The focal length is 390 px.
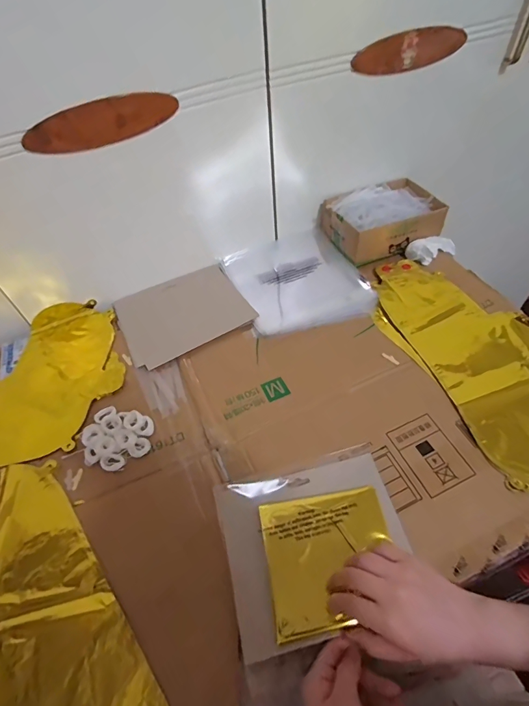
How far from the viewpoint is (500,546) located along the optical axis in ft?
1.391

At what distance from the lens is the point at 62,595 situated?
16.04 inches

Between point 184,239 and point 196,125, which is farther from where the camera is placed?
point 184,239

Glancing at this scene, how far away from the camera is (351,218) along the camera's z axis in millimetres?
693

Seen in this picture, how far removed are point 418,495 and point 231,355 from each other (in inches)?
12.35

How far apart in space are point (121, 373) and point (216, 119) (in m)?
0.410

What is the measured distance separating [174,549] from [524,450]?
437 mm

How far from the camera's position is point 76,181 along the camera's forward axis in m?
0.593

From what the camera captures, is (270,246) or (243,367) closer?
(243,367)

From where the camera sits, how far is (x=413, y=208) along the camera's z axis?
68.9 centimetres

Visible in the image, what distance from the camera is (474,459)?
18.79 inches

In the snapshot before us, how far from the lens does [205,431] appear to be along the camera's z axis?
51.7cm

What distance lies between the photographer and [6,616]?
40.2 centimetres

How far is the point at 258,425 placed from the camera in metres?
0.519

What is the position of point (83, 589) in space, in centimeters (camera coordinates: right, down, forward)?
(-19.2, 25.1, 41.0)

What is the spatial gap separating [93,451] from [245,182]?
48.3 cm

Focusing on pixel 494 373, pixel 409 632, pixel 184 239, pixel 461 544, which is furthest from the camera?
pixel 184 239

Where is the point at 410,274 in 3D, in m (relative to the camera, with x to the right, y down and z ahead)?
(0.253, -0.136, 0.673)

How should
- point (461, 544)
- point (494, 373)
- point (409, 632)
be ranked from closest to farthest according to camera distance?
1. point (409, 632)
2. point (461, 544)
3. point (494, 373)

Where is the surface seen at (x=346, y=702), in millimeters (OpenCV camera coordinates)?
(68, 293, 325)

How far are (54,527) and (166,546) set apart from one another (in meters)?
0.135

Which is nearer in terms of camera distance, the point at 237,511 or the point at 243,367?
the point at 237,511

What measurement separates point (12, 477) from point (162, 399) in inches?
8.06
